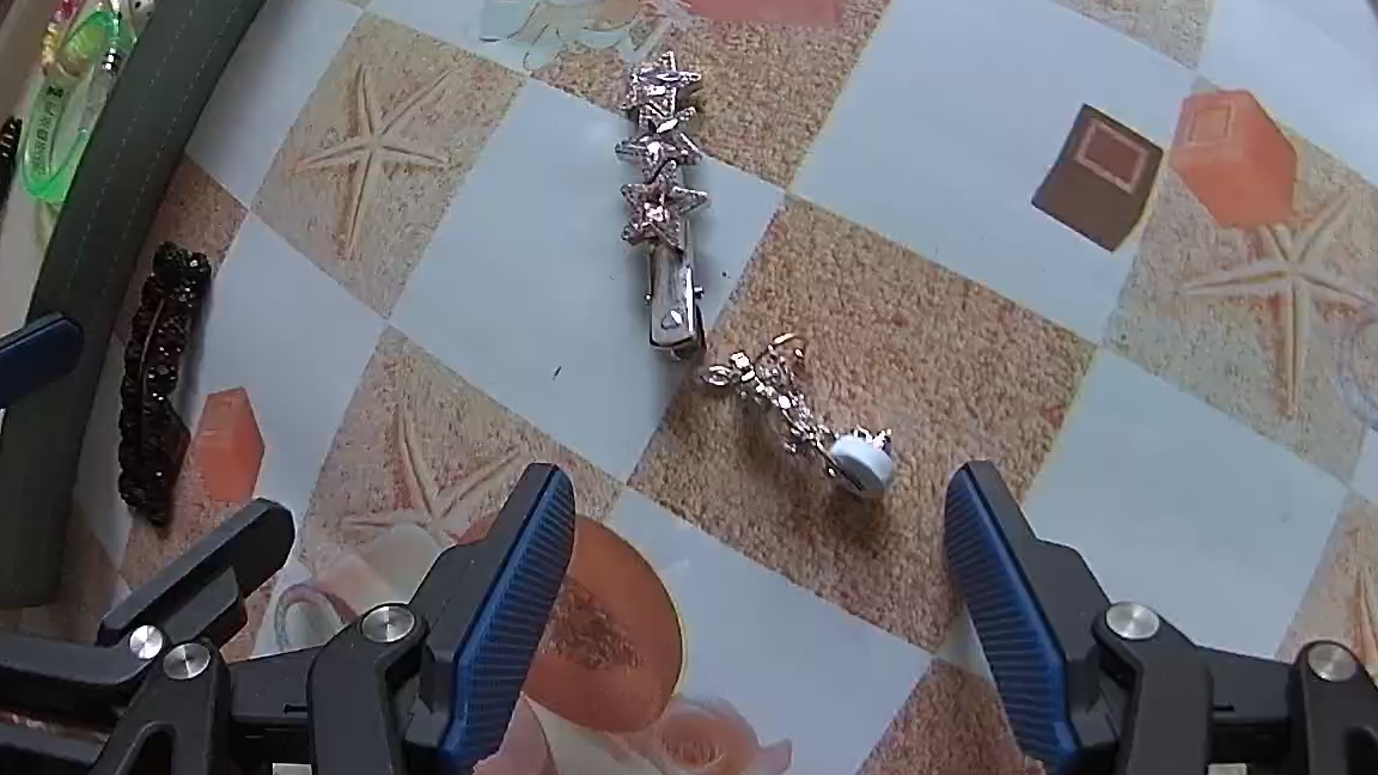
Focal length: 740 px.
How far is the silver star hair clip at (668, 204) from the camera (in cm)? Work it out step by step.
True size: about 1.5 cm
Edge pixels: (630, 207), (706, 202)
Size in pixels = sqrt((706 - 630)^2 + (207 - 202)^2) = 76 px
Depth = focal length * true size / size in pixels = 740 * 1.5 / 76 = 14.6 cm
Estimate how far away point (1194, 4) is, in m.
0.135
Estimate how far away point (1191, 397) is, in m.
0.121
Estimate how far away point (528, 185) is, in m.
0.152
